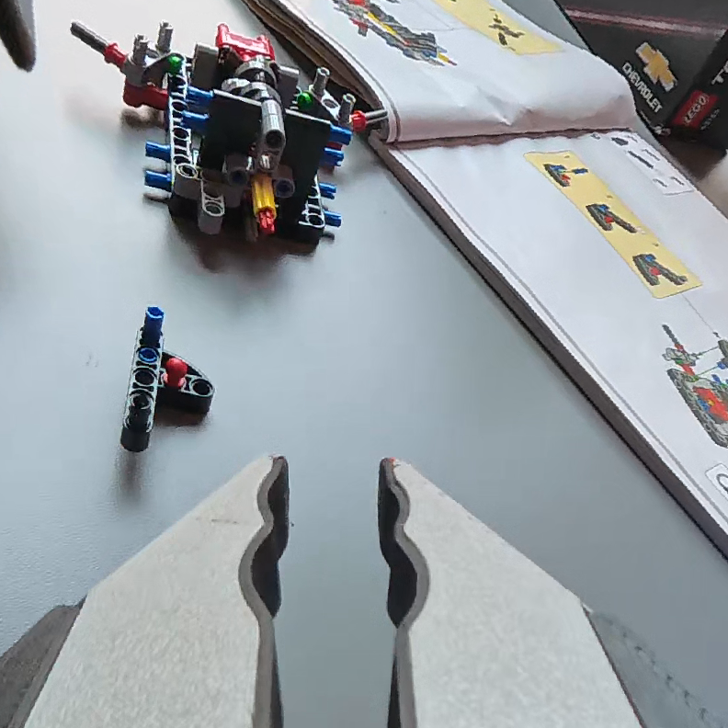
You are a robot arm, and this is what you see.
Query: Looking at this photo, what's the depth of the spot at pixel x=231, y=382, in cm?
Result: Around 23.0 cm.
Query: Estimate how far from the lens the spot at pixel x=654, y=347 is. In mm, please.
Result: Around 323 mm.
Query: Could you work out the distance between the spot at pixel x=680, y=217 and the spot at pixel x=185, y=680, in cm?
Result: Around 40.0 cm.
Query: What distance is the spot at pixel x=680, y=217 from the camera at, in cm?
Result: Around 41.8 cm.
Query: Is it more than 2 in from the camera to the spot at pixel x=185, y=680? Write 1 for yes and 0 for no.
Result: 1
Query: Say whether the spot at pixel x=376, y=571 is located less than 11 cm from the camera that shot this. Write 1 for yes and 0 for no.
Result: 0
